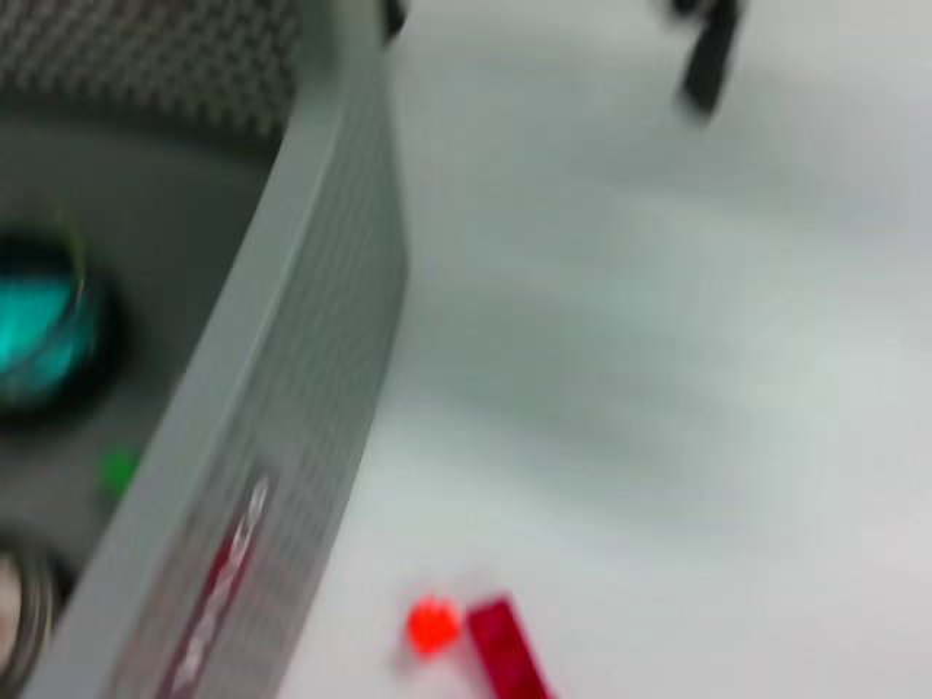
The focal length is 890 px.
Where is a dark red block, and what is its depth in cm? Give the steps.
Pixel: (492, 625)
Endpoints: (482, 665), (527, 647)
Apparent size = sqrt((527 - 482)^2 + (665 - 647)^2) = 48 px
Actual size ≈ 1.4 cm
Distance = focal length * actual size / apparent size = 890 * 1.4 / 48 = 26.0 cm
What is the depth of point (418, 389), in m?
0.31
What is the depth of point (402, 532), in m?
0.29
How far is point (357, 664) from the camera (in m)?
0.27
